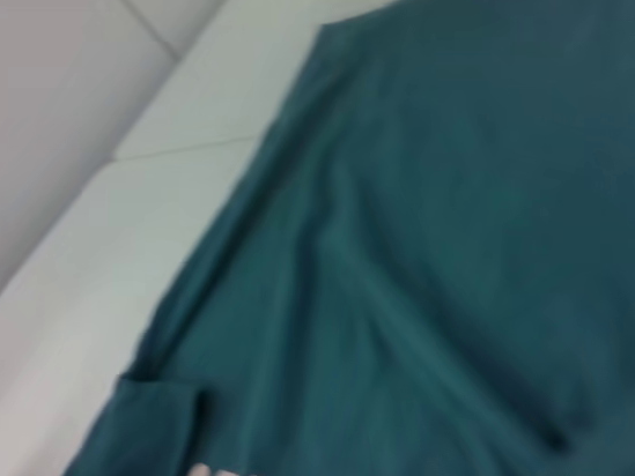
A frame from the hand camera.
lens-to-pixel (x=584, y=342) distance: 30.5 cm
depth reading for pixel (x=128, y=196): 76.3 cm
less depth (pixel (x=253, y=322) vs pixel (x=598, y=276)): pixel (x=598, y=276)
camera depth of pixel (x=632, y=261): 31.8 cm
